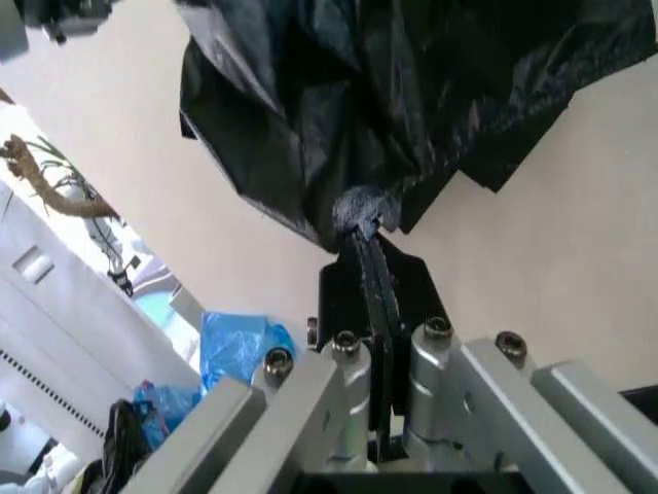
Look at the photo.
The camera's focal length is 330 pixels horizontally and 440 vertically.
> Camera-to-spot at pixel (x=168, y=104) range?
0.458 meters.
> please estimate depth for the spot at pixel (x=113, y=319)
1.033 meters.
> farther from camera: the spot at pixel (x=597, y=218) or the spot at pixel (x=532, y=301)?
The spot at pixel (x=532, y=301).
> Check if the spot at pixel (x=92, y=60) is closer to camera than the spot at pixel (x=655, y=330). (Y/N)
N.
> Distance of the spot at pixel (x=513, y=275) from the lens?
0.424 meters.
